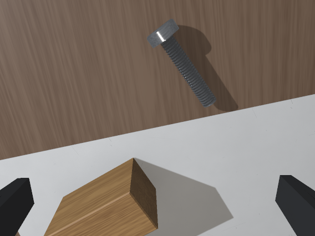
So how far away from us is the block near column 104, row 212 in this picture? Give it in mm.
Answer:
233 mm.
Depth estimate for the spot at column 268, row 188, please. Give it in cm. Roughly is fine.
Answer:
31 cm.
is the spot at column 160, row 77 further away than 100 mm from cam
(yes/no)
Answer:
Yes.
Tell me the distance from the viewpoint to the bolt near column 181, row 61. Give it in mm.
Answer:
238 mm.
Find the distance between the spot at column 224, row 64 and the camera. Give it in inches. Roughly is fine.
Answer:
10 in.
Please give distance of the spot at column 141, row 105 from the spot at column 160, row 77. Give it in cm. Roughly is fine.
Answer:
4 cm.
